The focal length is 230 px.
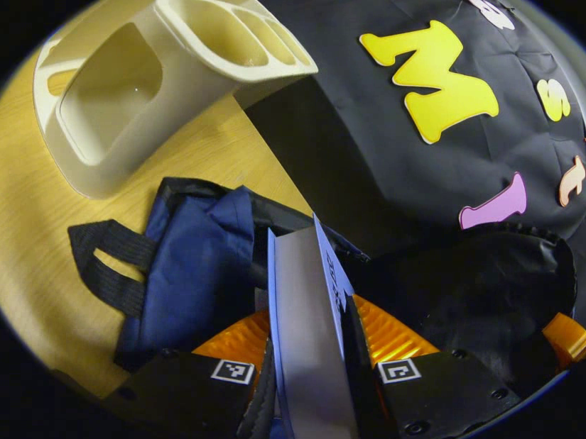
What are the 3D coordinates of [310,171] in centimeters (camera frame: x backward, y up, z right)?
(-50.9, 12.7, 4.0)

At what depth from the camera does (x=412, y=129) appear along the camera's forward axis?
1.399ft

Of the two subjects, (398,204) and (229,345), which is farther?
(398,204)

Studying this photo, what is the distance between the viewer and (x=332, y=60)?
36.4 cm

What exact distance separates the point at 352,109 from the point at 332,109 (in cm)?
4.6

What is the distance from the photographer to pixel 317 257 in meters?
0.129

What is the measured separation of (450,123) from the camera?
1.307ft

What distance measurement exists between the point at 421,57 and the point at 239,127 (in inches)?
18.38

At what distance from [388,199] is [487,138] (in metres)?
0.359

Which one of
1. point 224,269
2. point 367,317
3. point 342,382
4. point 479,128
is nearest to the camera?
point 342,382

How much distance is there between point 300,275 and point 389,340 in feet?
0.206

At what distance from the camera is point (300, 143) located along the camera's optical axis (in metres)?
0.475

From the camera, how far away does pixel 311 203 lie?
0.557 metres

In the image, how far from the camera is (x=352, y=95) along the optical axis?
404 millimetres

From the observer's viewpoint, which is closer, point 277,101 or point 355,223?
point 277,101

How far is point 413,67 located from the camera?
1.132 ft

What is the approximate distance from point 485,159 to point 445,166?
14.3 centimetres

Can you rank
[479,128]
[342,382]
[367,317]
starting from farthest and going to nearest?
[479,128], [367,317], [342,382]

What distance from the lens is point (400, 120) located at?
0.420 m

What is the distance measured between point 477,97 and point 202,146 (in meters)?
0.646

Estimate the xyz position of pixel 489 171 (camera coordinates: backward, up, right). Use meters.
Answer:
(-0.431, 0.148, 0.540)

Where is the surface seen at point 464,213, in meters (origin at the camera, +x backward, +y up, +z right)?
(-0.476, 0.014, 0.457)

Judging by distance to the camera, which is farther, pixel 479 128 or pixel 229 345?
pixel 479 128
